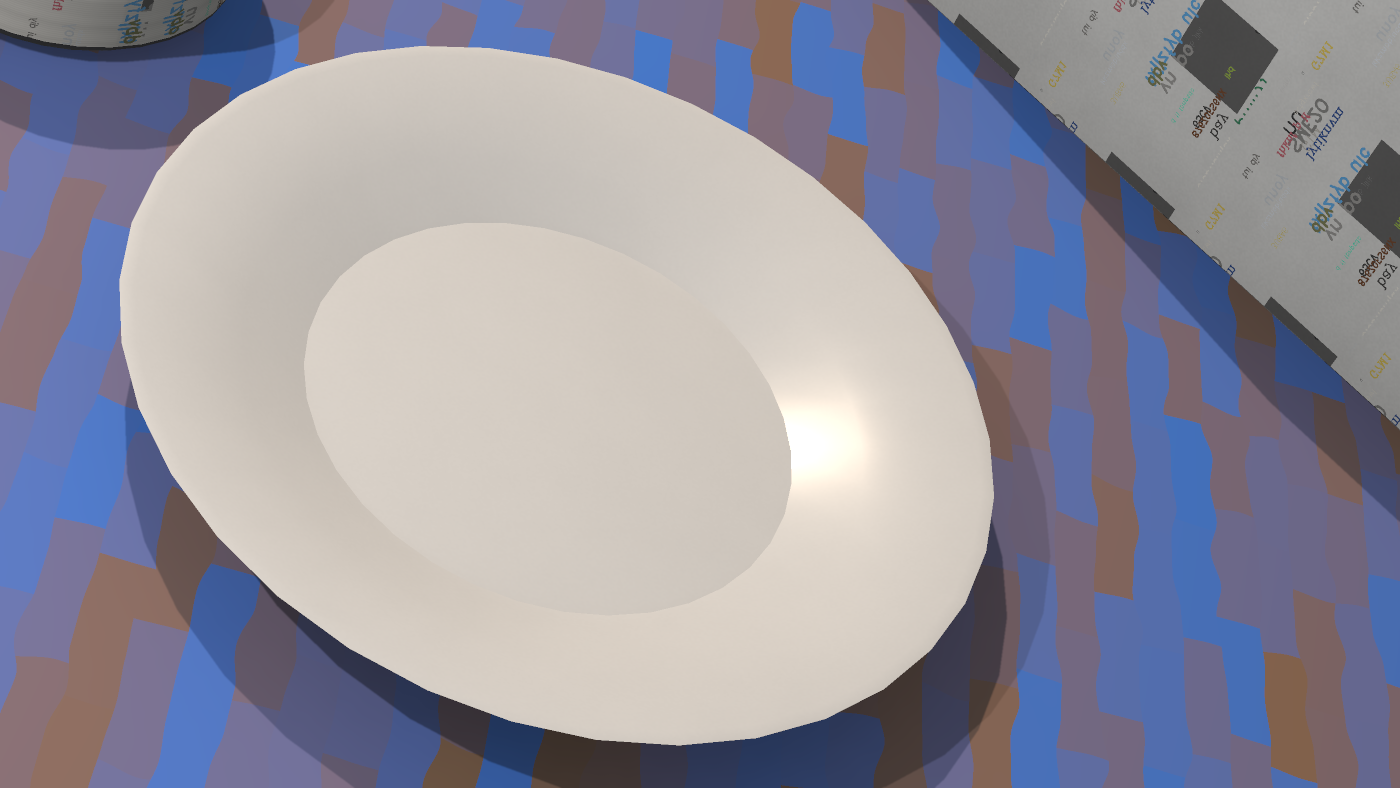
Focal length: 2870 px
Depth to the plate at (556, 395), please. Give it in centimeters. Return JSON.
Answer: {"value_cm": 62.2}
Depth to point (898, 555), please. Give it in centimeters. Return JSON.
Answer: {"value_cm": 61.1}
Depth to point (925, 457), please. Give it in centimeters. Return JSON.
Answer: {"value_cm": 63.2}
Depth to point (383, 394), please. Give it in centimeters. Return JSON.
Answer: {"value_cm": 60.5}
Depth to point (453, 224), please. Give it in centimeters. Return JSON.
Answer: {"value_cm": 64.6}
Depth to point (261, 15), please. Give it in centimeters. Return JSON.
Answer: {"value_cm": 67.6}
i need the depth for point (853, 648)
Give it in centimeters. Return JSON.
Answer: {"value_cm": 58.6}
